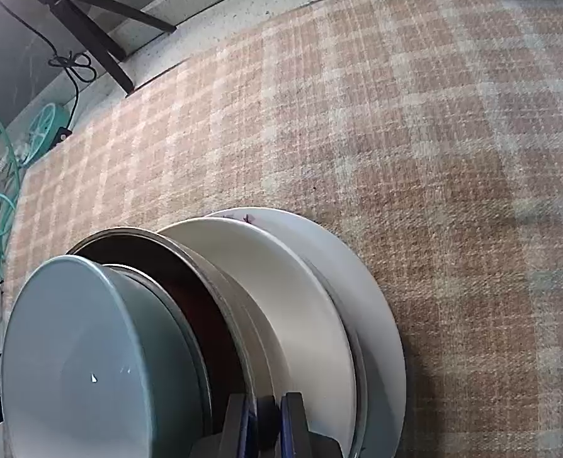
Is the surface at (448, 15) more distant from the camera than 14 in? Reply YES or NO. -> NO
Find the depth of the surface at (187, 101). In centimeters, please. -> Approx. 33.6 cm
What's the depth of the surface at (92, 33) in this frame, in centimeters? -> Approx. 39.7 cm
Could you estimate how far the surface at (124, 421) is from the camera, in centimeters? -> Approx. 12.1 cm
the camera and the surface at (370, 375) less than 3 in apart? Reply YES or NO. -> NO
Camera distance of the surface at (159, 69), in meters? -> Approx. 0.449 m
